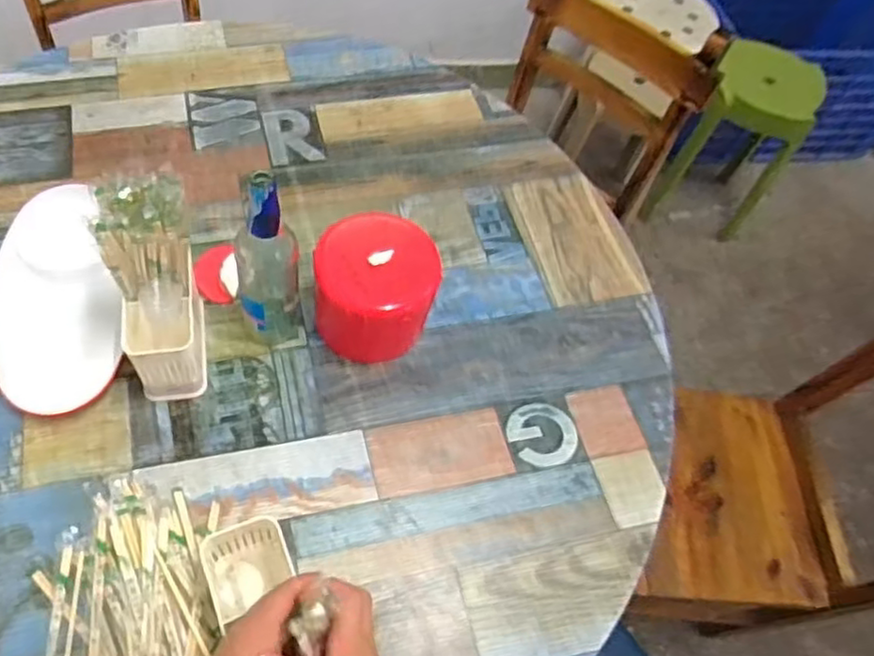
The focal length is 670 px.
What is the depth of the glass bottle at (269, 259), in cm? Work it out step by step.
Edge pixels: (258, 171), (274, 346)
Real size: about 20.0 cm
Size in pixels = sqrt((274 - 258)^2 + (346 - 171)^2) = 176 px
Depth = focal length * real size / size in pixels = 670 * 20.0 / 176 = 76.1 cm
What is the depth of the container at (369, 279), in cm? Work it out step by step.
Edge pixels: (374, 211), (374, 364)
Real size: about 19.2 cm
Size in pixels = 364 - 211 = 153 px
Depth = focal length * real size / size in pixels = 670 * 19.2 / 153 = 84.1 cm
